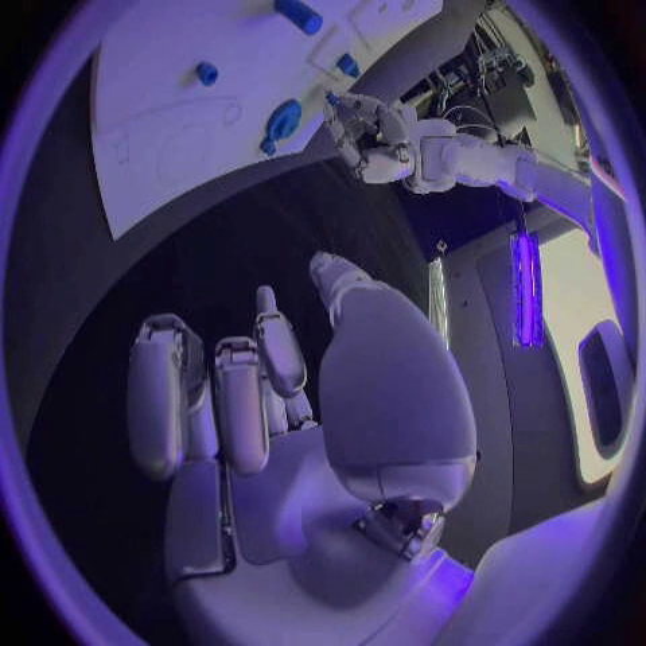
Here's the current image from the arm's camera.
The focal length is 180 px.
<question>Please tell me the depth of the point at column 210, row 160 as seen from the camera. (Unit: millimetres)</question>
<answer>169</answer>
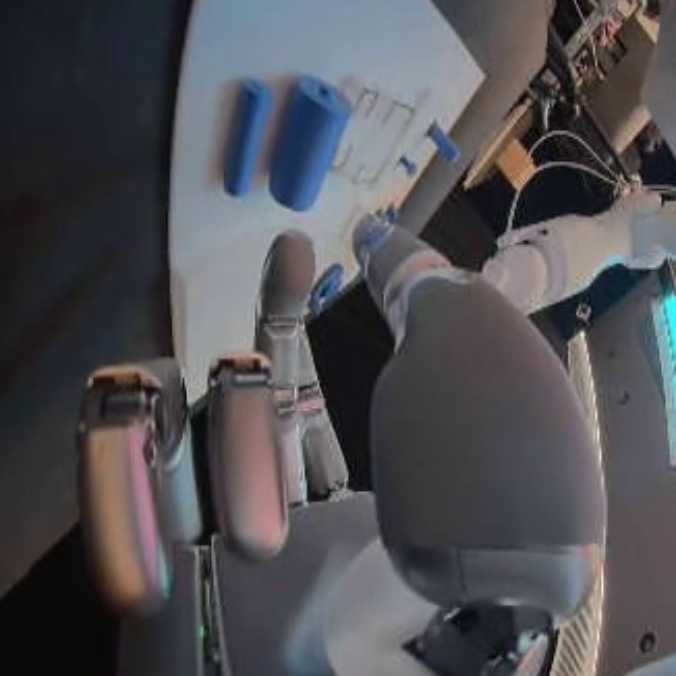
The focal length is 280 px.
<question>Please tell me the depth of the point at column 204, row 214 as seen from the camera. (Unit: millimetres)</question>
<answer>144</answer>
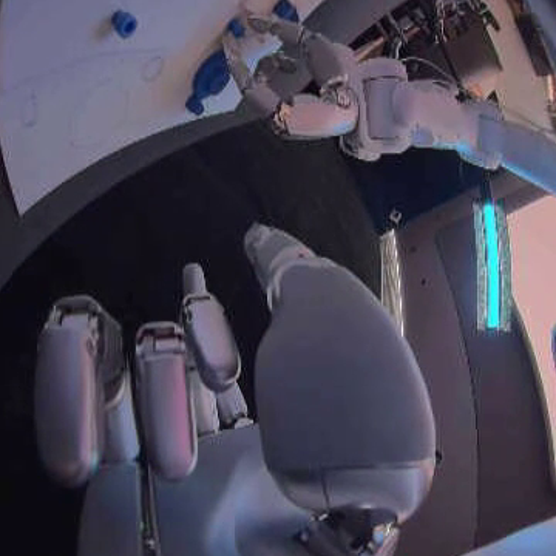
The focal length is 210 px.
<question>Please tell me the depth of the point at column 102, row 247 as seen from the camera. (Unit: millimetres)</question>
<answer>221</answer>
